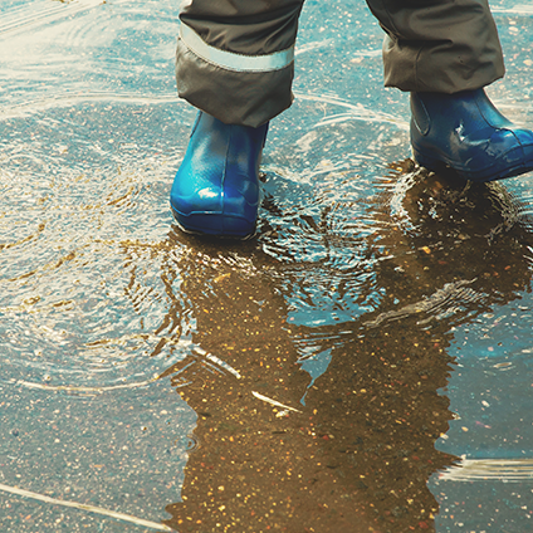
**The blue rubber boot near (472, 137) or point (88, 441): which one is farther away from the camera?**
the blue rubber boot near (472, 137)

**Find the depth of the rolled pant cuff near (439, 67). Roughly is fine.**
roughly 1.3 m

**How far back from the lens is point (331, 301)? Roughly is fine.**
roughly 1.3 m

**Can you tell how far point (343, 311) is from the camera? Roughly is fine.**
roughly 1.3 m

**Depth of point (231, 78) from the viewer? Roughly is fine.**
roughly 1.3 m

